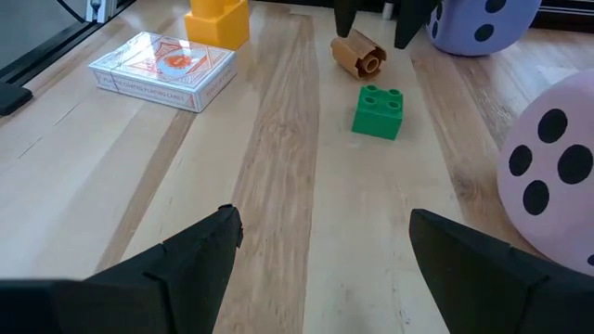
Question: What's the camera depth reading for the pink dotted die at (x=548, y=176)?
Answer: Around 0.145 m

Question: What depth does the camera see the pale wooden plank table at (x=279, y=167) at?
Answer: Around 0.192 m

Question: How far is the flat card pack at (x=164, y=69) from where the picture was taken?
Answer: Around 0.228 m

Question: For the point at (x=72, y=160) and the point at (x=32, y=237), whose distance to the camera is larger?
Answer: The point at (x=72, y=160)

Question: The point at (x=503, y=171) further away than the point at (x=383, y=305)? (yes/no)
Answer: Yes

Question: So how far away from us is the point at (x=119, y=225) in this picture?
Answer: Around 0.158 m

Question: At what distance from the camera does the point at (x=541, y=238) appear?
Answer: Around 0.150 m

